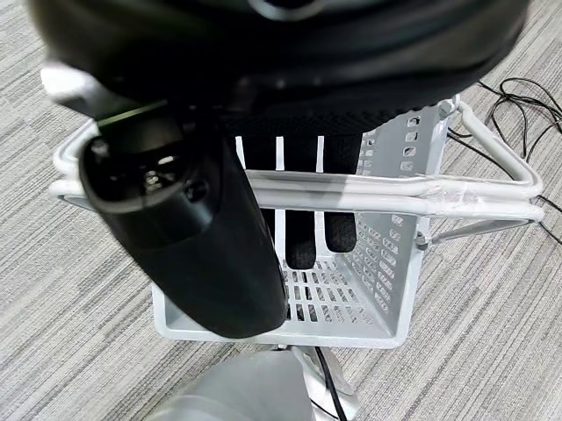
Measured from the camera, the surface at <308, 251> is 5.6 inches away.
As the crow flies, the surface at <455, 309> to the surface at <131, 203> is 30.4 inches.
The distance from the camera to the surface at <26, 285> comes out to 24.4 inches.
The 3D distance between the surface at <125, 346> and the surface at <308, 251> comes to 25.1 inches.
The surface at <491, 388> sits 23.1 inches from the camera.
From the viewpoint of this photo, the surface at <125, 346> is 23.2 inches away.
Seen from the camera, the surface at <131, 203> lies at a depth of 2.2 inches.
